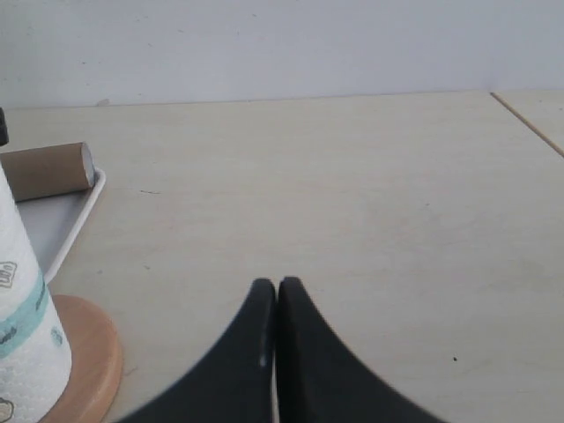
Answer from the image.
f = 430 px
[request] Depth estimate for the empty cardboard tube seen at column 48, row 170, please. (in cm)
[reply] about 43.6 cm
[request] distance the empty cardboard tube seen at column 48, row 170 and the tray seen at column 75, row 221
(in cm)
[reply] about 6.1 cm
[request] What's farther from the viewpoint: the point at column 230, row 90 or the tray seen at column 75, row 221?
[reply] the point at column 230, row 90
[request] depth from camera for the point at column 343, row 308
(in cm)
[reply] about 32.7 cm
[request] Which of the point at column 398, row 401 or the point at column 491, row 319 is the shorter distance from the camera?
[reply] the point at column 398, row 401
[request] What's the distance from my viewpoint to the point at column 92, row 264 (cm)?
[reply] about 37.3 cm
